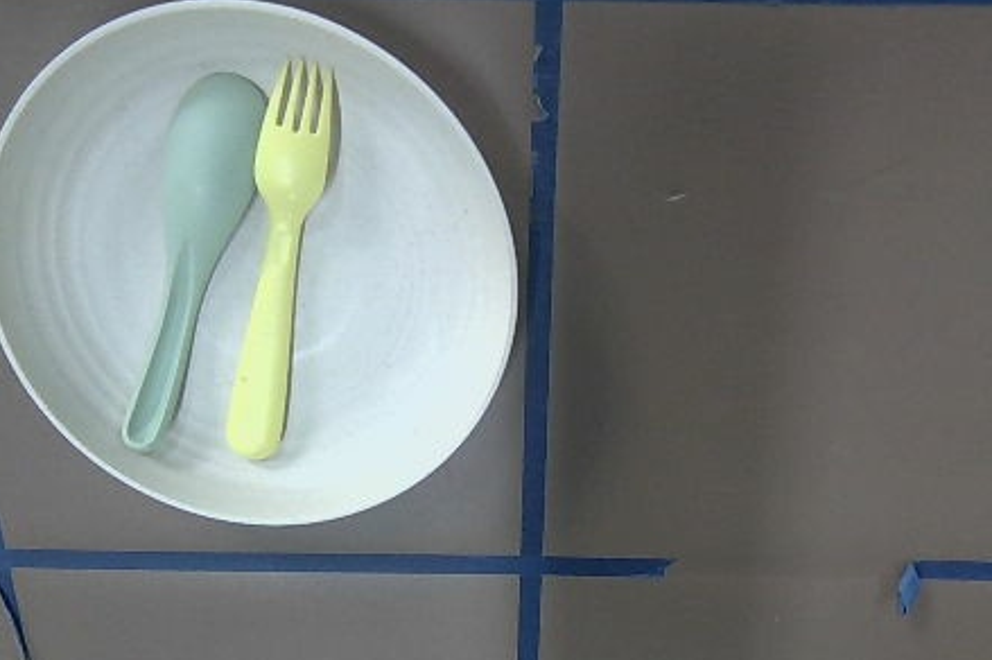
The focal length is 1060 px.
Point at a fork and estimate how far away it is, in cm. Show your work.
Location: (294, 141)
Opposite edges: (241, 454), (309, 64)
Apparent size = √((309 - 241)² + (454 - 64)²) = 396 px
Real size ≈ 15.3 cm
Distance from the camera = focal length · real size / apparent size = 1060 · 15.3 / 396 = 41.0 cm
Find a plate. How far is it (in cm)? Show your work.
Location: (410, 267)
Opposite edges: (50, 64), (444, 459)
Apparent size = √((444 - 50)² + (459 - 64)²) = 558 px
Real size ≈ 19.5 cm
Distance from the camera = focal length · real size / apparent size = 1060 · 19.5 / 558 = 37.0 cm
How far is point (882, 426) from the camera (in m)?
0.440
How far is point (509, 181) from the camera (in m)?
0.399
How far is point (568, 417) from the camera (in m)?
0.439
